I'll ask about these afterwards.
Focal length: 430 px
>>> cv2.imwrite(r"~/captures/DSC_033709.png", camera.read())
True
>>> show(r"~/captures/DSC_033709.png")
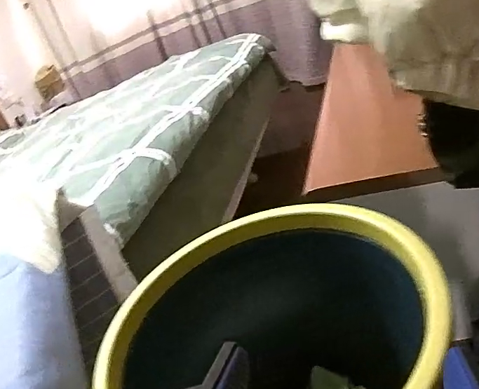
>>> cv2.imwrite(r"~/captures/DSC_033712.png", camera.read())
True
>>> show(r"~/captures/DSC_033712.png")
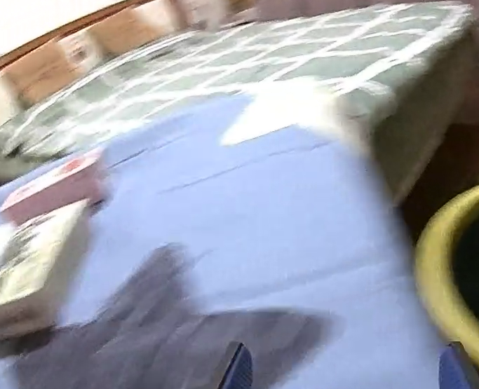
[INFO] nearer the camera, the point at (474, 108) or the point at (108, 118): the point at (108, 118)
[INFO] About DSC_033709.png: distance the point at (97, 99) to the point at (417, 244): 2.32 m
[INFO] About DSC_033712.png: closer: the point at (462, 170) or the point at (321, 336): the point at (321, 336)
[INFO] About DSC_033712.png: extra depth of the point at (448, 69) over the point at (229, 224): 1.15 m
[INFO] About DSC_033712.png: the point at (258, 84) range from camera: 1.32 m
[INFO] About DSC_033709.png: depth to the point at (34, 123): 2.85 m
